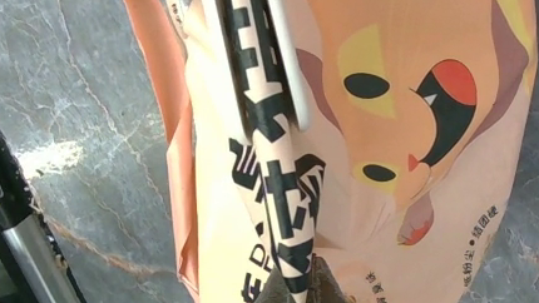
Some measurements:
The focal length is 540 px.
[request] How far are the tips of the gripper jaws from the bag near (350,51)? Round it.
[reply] ~6 centimeters.
